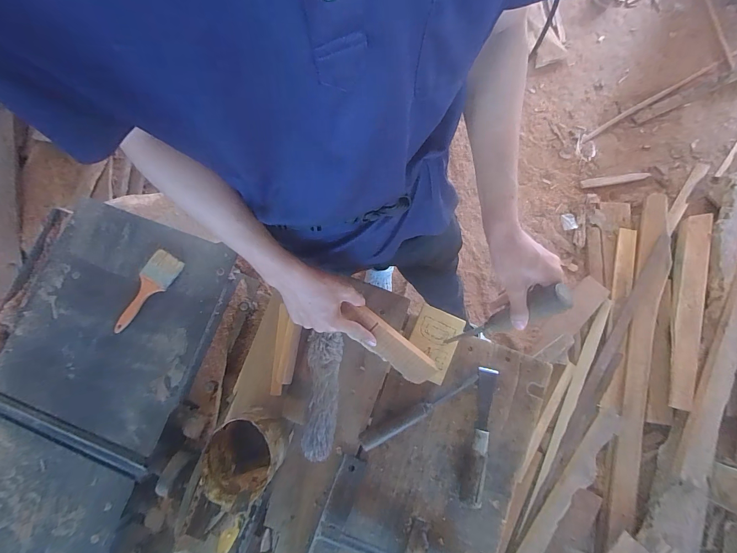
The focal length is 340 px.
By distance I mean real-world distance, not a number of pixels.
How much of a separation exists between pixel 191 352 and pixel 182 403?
4.40 inches

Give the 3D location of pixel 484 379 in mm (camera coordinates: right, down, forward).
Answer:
(214, 190, 620)

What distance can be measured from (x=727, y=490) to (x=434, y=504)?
143.2 centimetres

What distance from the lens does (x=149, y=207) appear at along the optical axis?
1.186 meters

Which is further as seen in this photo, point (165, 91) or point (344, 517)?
point (344, 517)

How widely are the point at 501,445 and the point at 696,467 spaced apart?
123.6 centimetres

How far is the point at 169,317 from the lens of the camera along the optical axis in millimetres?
706

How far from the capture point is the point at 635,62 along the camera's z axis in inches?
65.60

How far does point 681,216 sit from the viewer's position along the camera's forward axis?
1484 millimetres

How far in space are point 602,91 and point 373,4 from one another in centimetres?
201.6

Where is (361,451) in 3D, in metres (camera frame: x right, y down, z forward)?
(-0.013, 0.318, 0.610)

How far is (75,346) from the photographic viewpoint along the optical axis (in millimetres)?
708

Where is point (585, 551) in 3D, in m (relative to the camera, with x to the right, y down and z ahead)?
(0.814, 1.031, 1.257)

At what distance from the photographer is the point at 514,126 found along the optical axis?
0.421m

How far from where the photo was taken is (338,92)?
0.240 m

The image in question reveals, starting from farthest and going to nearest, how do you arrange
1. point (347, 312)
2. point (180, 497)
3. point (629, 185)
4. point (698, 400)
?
point (629, 185), point (698, 400), point (180, 497), point (347, 312)

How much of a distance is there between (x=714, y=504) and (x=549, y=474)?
0.622 meters

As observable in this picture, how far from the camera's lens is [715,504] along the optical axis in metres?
1.287

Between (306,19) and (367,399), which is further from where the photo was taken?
(367,399)

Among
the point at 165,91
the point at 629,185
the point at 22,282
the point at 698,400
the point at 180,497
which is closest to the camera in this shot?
the point at 165,91

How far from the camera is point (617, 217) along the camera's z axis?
1.518 meters

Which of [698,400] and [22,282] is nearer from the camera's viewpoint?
[22,282]

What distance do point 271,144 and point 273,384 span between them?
0.450 meters
